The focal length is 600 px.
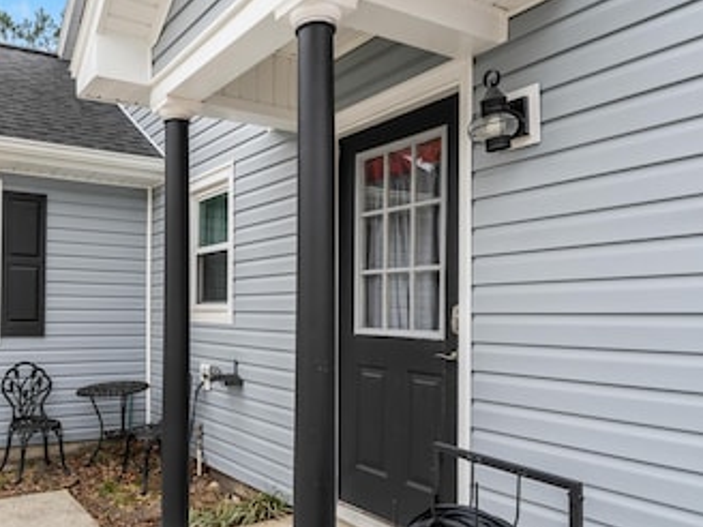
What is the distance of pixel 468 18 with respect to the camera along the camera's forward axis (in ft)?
8.04

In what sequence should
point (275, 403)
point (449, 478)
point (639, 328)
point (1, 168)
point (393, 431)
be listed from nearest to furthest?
1. point (639, 328)
2. point (449, 478)
3. point (393, 431)
4. point (275, 403)
5. point (1, 168)

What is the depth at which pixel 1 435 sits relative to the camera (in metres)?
4.47

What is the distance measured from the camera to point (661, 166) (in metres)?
2.15

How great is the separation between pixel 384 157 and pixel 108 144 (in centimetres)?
295

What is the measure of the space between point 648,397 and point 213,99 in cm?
235

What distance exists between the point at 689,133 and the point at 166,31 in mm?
2344

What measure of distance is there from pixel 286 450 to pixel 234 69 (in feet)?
7.33

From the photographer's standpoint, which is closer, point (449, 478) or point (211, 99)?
point (449, 478)

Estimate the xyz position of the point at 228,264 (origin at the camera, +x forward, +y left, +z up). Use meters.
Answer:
(4.36, 0.93, -0.01)

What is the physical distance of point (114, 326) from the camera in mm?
5190

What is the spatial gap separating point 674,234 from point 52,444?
4.79 meters

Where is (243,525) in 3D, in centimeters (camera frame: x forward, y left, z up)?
(330, 63, -152)

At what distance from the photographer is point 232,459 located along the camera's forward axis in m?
4.14

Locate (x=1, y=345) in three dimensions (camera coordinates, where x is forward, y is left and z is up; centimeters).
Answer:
(453, 293, -68)

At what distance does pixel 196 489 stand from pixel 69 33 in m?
4.94

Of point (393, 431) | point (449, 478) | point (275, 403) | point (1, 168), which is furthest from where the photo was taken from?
point (1, 168)

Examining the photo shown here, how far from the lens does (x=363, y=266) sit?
3.36 meters

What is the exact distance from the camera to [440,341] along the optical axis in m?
2.87

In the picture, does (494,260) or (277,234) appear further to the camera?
(277,234)

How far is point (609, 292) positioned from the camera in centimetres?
223

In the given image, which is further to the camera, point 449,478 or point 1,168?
point 1,168

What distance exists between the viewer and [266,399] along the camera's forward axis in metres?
3.84
